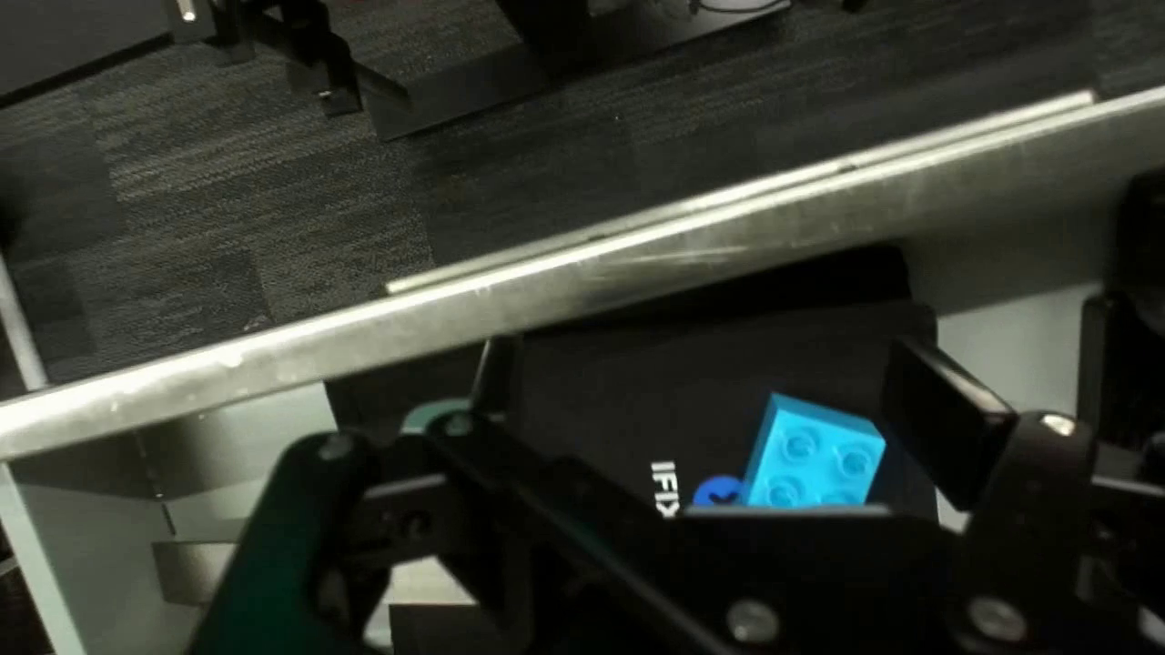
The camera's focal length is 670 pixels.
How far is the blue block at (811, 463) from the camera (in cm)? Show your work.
True size ≈ 4.0 cm
Endpoints: (755, 447), (872, 481)
Size in the image = sqrt((872 - 755)^2 + (481 - 447)^2) = 122 px
Distance from the camera = focal length * true size / size in the image = 670 * 4.0 / 122 = 22.0 cm
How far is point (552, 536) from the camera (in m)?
0.085
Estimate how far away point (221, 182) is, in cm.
117.5
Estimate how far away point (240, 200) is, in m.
1.176
